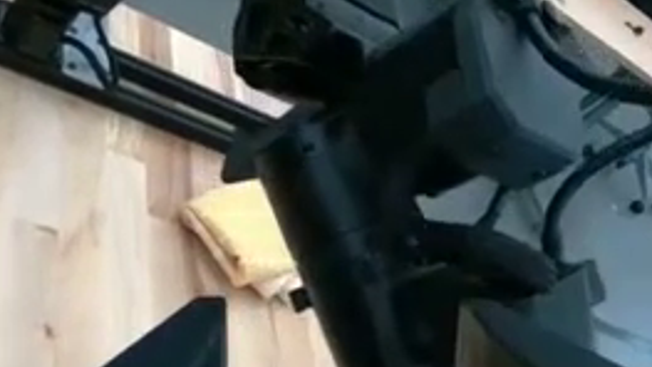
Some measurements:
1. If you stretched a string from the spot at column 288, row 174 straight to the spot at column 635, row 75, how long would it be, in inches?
roughly 103.8 in
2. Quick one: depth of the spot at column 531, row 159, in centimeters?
roughly 28.8 cm
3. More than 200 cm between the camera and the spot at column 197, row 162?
nope
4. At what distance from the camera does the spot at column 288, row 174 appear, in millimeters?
roughly 326 mm
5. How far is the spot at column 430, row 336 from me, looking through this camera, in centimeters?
roughly 30.9 cm
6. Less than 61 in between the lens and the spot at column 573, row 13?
nope
